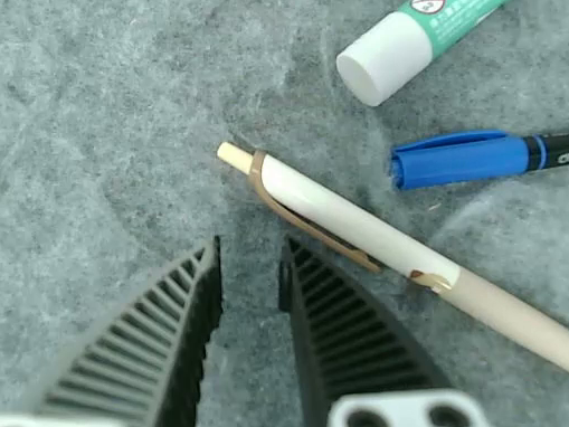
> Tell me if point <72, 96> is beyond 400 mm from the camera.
no
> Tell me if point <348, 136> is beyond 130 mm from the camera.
yes
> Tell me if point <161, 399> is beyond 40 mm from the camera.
yes
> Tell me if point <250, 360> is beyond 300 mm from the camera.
no
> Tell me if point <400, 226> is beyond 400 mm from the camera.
no
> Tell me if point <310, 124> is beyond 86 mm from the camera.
yes
